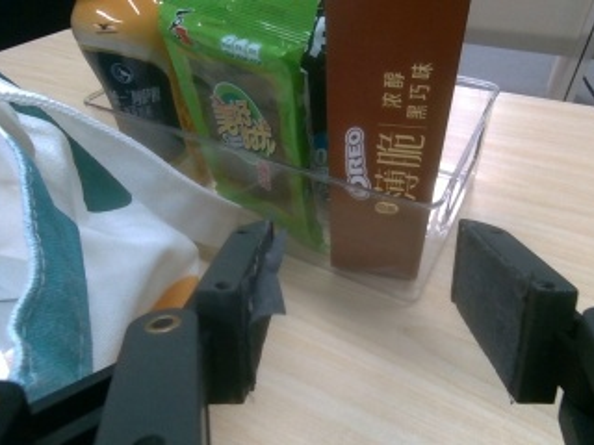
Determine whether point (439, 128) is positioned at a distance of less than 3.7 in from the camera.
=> no
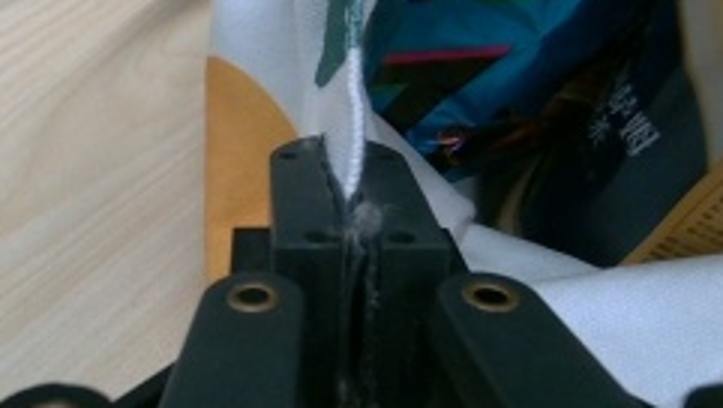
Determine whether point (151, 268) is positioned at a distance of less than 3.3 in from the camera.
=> no
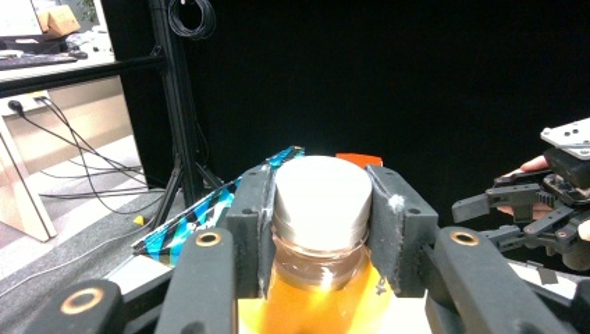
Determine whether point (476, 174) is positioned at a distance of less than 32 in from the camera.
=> no
